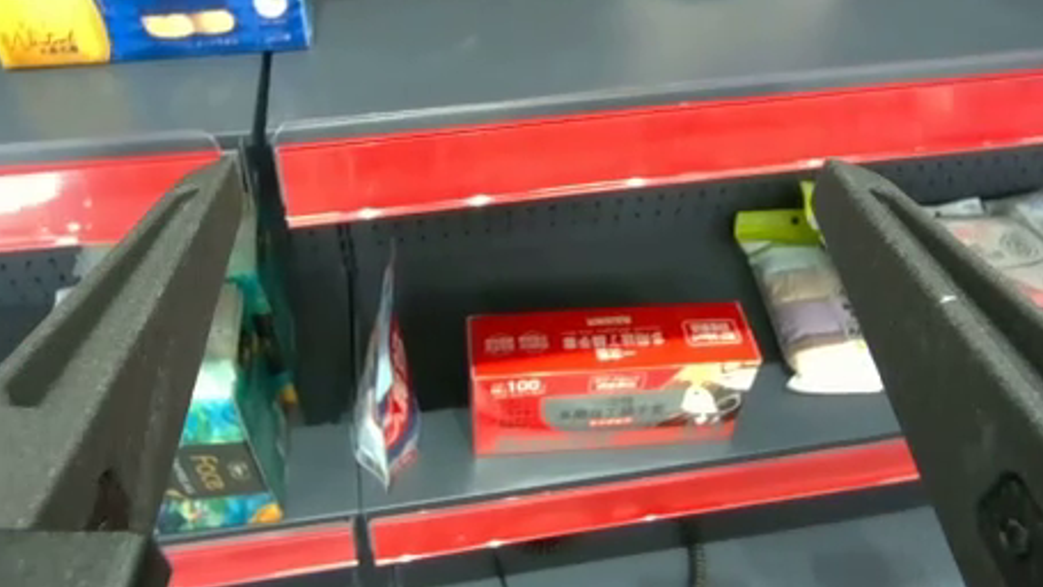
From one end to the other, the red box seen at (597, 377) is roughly 0.239 m.
